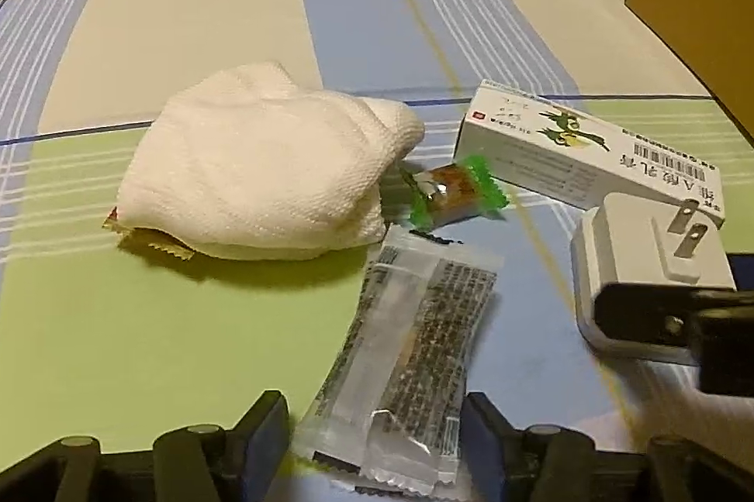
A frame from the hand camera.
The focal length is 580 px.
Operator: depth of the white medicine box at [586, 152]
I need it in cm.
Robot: 24 cm
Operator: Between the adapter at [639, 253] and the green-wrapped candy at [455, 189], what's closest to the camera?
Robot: the adapter
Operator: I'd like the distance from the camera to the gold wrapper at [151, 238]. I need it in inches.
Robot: 8 in
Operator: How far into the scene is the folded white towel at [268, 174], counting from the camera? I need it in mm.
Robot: 183 mm
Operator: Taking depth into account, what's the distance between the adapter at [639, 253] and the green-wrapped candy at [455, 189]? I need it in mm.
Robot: 77 mm
